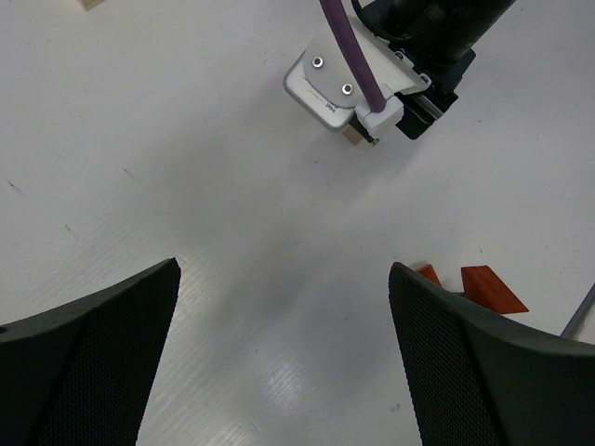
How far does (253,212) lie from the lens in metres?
0.315

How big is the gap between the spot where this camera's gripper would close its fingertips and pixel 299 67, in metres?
0.101

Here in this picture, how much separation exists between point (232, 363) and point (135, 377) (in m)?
0.188

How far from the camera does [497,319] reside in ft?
0.291

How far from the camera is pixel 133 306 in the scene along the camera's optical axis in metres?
0.110

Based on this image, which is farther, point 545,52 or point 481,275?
point 545,52

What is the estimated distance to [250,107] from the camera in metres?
0.334

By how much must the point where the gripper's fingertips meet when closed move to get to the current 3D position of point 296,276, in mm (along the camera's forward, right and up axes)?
(161, 6, -26)

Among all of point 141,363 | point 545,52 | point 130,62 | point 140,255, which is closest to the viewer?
point 141,363

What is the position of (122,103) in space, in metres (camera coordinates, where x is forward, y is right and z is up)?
(0.315, -0.152, 0.106)

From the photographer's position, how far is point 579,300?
355 mm

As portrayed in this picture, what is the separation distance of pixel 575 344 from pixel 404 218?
0.899 ft

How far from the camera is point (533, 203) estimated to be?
14.45 inches

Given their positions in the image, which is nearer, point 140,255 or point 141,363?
point 141,363

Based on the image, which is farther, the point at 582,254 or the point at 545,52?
the point at 545,52

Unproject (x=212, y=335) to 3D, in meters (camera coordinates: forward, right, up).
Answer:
(0.290, -0.067, -0.088)

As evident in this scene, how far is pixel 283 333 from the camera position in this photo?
30.0cm

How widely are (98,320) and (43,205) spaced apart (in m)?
0.252

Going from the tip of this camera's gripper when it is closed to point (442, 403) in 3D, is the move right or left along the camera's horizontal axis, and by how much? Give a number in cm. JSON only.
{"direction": "right", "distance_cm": 4.4}

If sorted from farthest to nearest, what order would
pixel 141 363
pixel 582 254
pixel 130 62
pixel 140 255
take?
pixel 582 254 > pixel 130 62 > pixel 140 255 > pixel 141 363

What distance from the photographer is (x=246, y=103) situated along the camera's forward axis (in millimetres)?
335

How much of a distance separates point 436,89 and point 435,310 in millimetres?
167

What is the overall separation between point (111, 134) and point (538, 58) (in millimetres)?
457

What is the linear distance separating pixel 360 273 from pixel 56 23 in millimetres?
348

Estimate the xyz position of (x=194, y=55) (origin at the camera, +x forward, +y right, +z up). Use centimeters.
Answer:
(33.5, -9.4, 15.8)

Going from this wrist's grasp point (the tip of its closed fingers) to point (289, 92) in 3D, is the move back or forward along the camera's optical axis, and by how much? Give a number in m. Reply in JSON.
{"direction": "forward", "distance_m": 0.034}

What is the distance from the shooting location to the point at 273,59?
0.349 m
